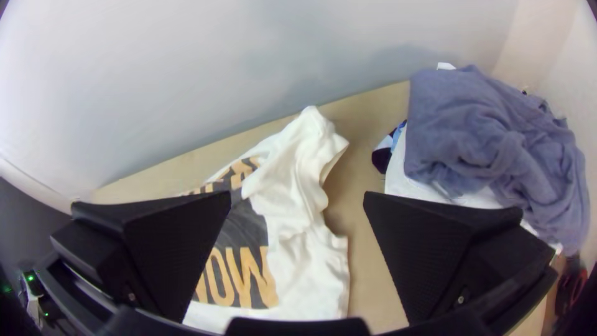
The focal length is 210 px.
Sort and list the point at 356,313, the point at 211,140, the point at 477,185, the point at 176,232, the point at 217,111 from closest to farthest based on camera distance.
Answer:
the point at 176,232
the point at 477,185
the point at 356,313
the point at 217,111
the point at 211,140

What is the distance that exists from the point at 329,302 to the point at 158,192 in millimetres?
409

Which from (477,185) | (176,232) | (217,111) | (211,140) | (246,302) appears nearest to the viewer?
(176,232)

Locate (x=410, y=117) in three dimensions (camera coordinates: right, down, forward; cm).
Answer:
(11.5, -2.6, 20.0)

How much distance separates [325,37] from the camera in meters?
0.31

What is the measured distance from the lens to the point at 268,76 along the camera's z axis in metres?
0.36

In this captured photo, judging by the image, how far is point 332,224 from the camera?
0.909 ft

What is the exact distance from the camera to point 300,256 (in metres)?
0.25

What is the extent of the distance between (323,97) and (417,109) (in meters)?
0.26

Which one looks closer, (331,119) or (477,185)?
(477,185)

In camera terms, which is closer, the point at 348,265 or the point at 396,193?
the point at 396,193

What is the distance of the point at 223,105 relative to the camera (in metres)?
0.39

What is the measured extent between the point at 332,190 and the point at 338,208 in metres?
0.03

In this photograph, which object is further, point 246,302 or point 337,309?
point 246,302

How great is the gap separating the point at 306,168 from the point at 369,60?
256 millimetres

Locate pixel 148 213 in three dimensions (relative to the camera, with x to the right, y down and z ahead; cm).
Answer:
(-4.4, 2.0, 4.8)

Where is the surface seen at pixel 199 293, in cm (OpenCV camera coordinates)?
(-17.3, 26.2, 27.3)

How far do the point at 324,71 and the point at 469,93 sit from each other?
0.859 feet

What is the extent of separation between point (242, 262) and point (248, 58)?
1.041 feet

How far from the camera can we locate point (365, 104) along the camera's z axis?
34.6 centimetres

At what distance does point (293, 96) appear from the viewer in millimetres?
410

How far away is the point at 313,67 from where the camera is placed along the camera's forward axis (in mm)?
361

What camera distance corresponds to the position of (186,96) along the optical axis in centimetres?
34.6
